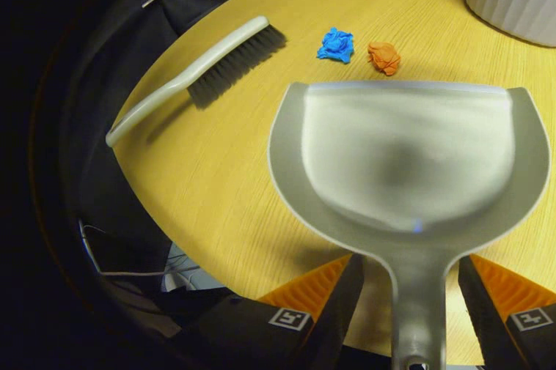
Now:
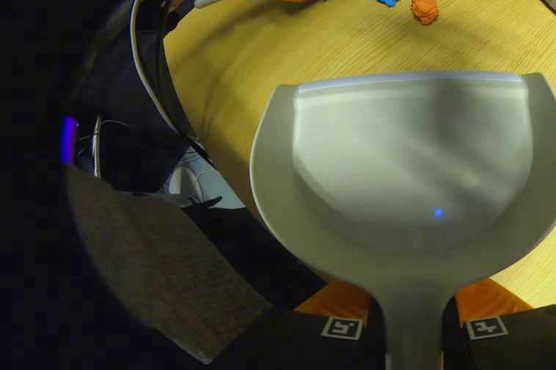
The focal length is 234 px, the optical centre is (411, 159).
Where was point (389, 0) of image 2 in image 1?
[344, 56]
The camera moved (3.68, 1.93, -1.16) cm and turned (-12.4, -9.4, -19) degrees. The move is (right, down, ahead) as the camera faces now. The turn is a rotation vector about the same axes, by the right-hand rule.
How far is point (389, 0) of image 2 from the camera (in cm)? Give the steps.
In image 1: (344, 56)
Lens distortion: too large to triangulate
Estimated depth ≈ 19.3 cm
